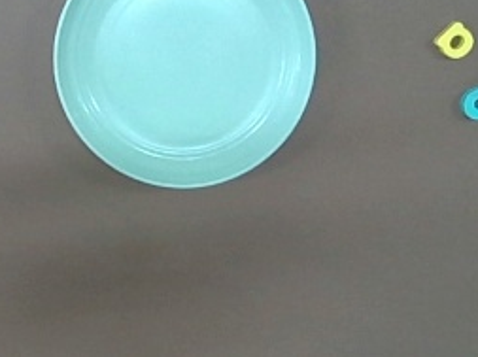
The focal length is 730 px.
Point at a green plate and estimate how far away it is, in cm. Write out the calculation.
Pixel: (186, 59)
Endpoints: (53, 57), (316, 57)
Size in the image = 316 - 53 = 263 px
Actual size ≈ 19.8 cm
Depth = focal length × actual size / size in the image = 730 × 19.8 / 263 = 55.0 cm
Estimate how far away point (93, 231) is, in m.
0.606
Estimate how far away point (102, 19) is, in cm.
56.2
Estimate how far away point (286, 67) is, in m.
0.565
